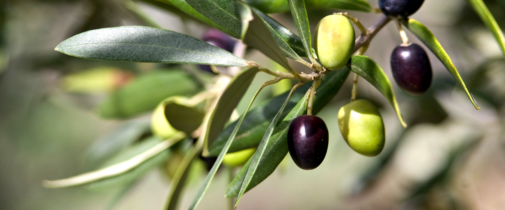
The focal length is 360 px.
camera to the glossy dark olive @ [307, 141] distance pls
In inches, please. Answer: The glossy dark olive @ [307, 141] appears at a camera distance of 4.5 in.
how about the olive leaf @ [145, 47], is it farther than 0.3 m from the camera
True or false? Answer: false
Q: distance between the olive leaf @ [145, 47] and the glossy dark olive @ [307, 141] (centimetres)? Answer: The 3D distance between the olive leaf @ [145, 47] and the glossy dark olive @ [307, 141] comes to 6.3 cm.
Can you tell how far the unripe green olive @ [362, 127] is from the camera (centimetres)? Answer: The range from the camera to the unripe green olive @ [362, 127] is 13.3 cm.
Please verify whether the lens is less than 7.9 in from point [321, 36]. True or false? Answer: true
